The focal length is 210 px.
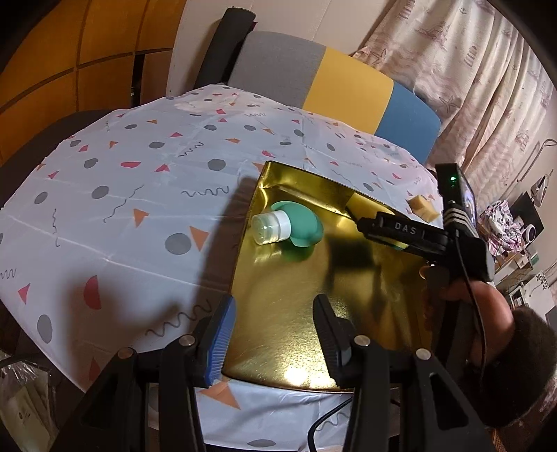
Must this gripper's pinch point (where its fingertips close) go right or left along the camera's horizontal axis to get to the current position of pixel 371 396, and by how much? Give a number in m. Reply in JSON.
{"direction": "right", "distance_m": 0.029}

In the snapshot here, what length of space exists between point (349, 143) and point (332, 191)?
0.49 meters

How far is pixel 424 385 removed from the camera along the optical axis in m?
0.05

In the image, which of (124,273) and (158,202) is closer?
(124,273)

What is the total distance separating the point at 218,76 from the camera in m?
0.81

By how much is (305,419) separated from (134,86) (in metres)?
1.35

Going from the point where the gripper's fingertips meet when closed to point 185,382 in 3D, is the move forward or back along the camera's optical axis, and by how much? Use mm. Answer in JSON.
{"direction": "back", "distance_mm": 77}

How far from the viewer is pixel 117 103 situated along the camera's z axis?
647 mm

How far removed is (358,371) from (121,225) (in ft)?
0.88

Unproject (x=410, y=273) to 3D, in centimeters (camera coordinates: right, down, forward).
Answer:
(22.3, 5.0, 29.5)

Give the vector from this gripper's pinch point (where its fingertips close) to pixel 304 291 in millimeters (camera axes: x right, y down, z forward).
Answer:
(34, 19, 98)

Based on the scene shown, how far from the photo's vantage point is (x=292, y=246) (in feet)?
0.87

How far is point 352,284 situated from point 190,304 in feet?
0.63

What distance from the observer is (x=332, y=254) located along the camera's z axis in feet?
0.92

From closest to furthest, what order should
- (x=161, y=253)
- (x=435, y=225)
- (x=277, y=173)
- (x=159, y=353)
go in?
(x=159, y=353) < (x=161, y=253) < (x=277, y=173) < (x=435, y=225)

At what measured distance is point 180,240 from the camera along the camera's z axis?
0.738 feet

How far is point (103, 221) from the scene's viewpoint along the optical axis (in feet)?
0.67

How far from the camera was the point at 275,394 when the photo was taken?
156 mm

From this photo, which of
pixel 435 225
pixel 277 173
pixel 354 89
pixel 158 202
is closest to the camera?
pixel 158 202

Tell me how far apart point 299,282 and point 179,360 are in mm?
181

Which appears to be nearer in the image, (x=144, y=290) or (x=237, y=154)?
(x=144, y=290)

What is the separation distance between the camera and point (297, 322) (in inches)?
8.03

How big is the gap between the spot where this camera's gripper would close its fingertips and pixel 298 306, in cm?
9.4

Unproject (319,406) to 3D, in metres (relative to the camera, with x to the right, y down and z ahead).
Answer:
(0.043, 0.155, 0.155)

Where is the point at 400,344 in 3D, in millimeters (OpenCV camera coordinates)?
(163, 131, 219)

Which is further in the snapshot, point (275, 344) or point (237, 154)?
point (237, 154)

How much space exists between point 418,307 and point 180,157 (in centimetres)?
45.1
